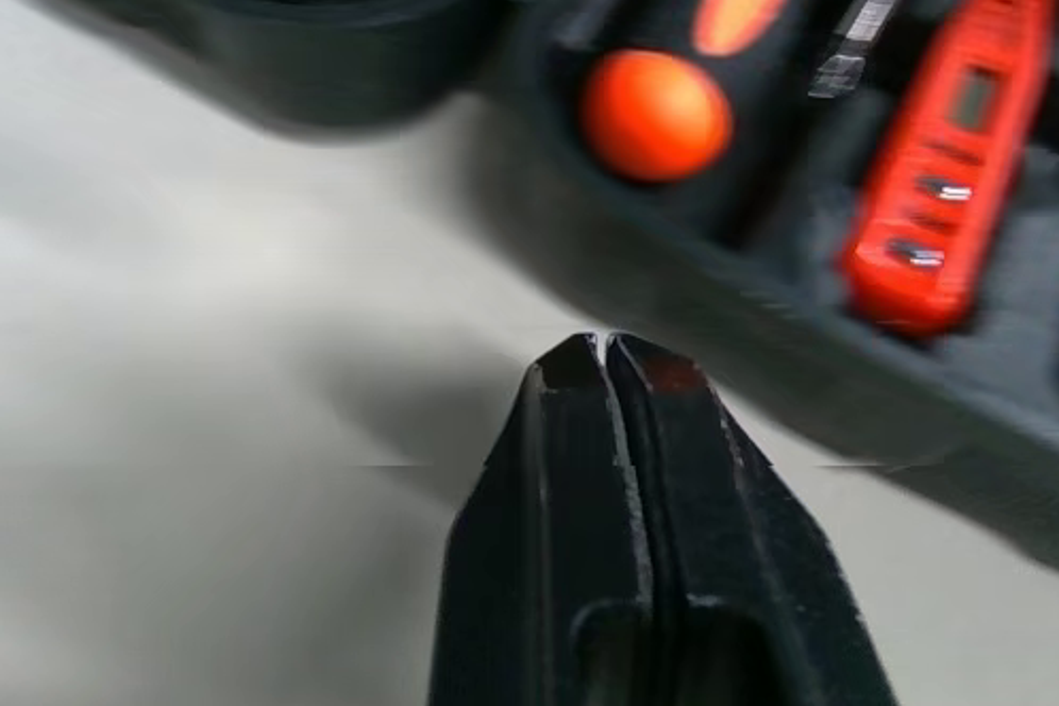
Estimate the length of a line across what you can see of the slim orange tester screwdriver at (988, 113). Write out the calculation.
Physical size ≈ 2.0 cm
Endpoints: (912, 88), (1031, 128)
Size in the image = √((1031 - 912)² + (128 - 88)²) = 126 px
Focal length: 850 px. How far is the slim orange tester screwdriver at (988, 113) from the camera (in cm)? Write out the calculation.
Distance = focal length · physical size / size in the image = 850 · 2.0 / 126 = 13.5 cm
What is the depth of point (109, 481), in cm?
10.4
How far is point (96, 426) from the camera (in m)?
0.108
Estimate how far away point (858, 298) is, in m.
0.114
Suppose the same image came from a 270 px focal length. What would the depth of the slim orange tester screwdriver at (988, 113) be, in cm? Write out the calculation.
Distance = focal length · physical size / size in the image = 270 · 2.0 / 126 = 4.3 cm
